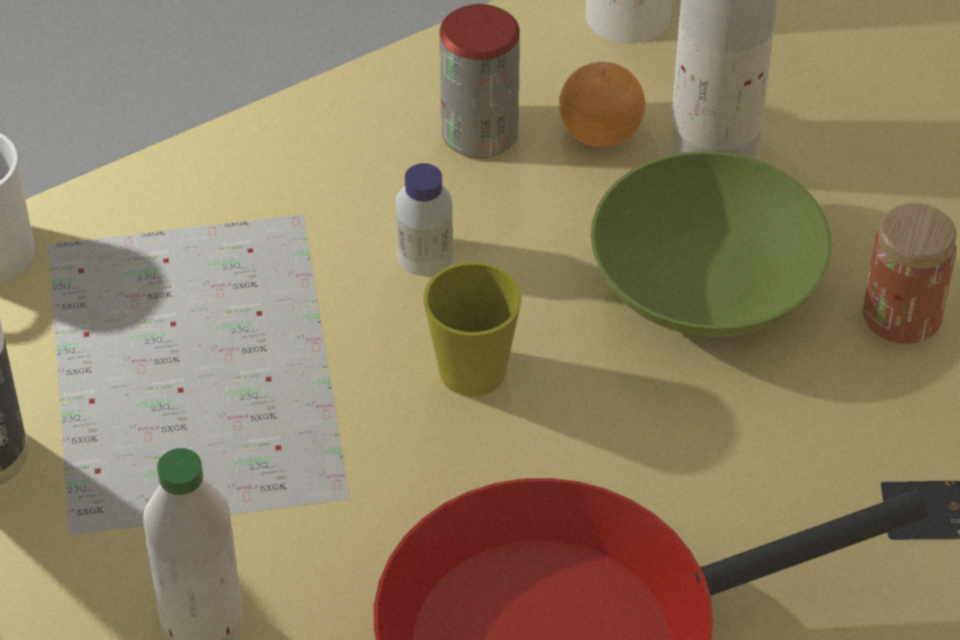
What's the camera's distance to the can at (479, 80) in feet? 6.8 ft
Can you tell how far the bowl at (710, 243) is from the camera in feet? 6.8 ft
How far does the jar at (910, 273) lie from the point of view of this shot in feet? 6.4 ft
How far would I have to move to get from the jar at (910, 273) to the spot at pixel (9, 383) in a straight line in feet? 2.2 ft
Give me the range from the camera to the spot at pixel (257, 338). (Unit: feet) 6.6 ft
